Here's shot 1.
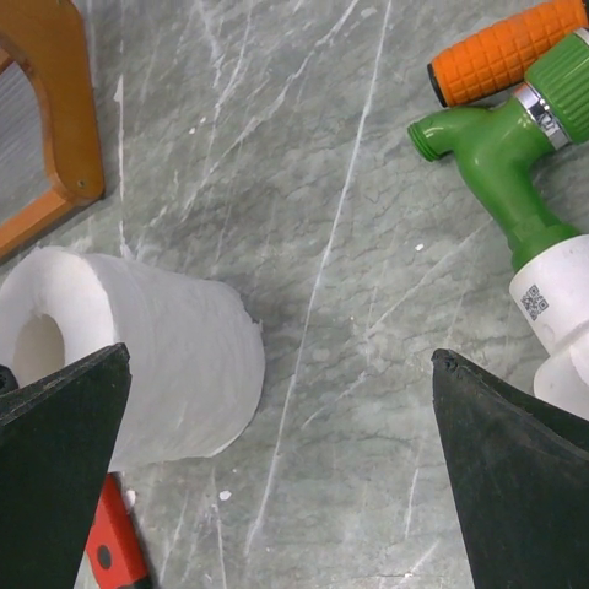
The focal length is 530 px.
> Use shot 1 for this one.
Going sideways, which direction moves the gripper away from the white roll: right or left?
Right.
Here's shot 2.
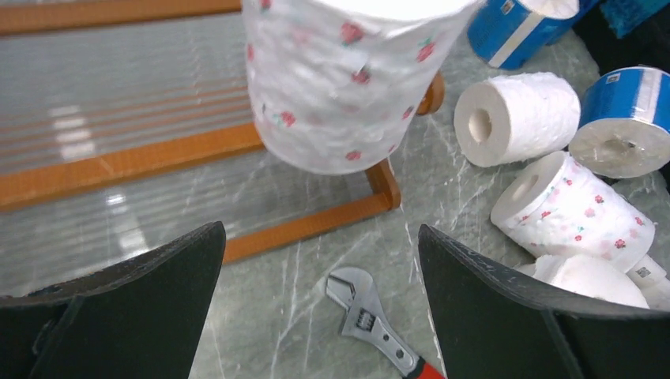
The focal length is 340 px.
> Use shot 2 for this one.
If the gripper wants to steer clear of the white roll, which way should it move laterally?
Left.
